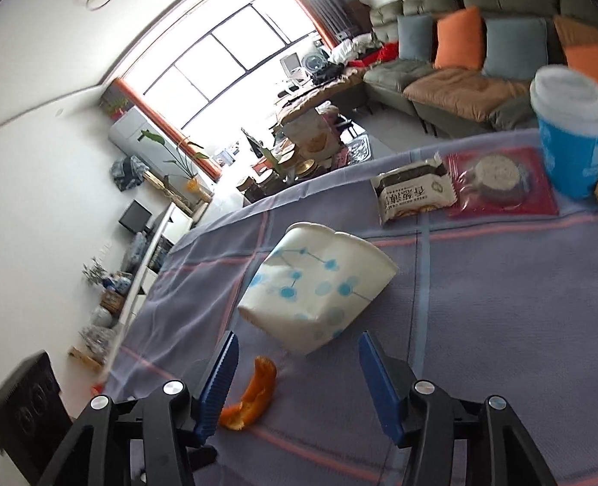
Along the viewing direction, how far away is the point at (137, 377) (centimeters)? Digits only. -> 25.0
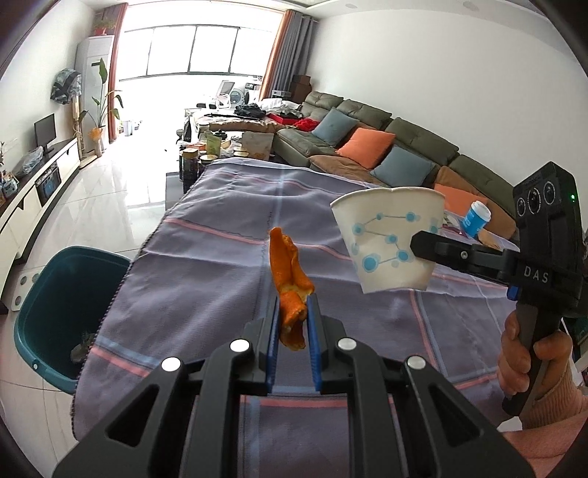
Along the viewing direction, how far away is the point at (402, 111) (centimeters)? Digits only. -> 172.9
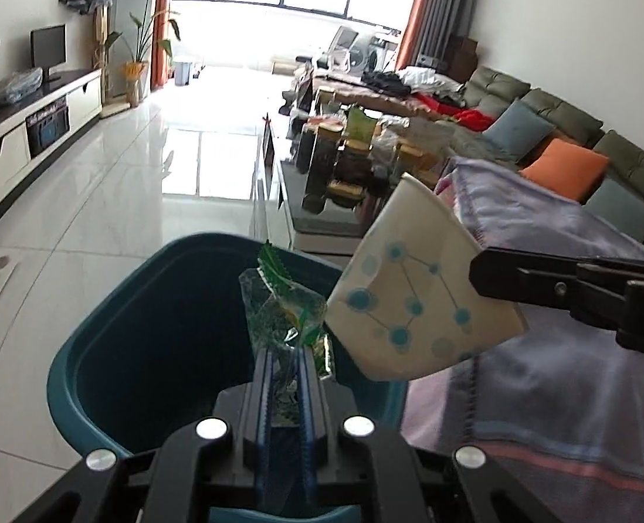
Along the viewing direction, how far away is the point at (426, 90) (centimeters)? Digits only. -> 254.3
